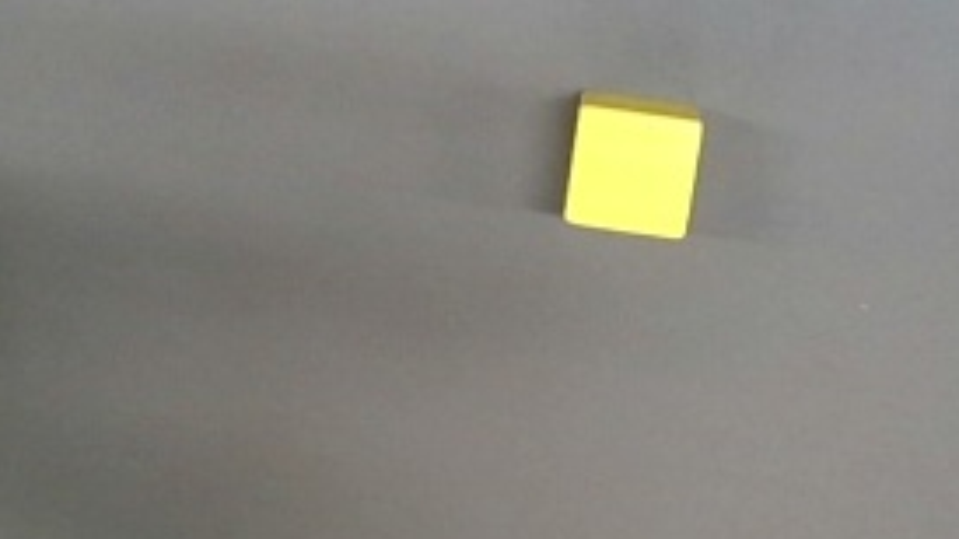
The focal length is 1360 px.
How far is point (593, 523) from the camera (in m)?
0.626
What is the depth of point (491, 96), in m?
0.581
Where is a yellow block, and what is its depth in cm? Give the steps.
Location: (635, 159)
Edge pixels: (624, 232), (644, 101)
Span in the image = √((644 − 624)² + (232 − 101)²) = 133 px
True span ≈ 5.3 cm
Depth = focal length × true span ÷ span in the image = 1360 × 5.3 ÷ 133 = 54.2 cm
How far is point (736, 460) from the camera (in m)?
0.616
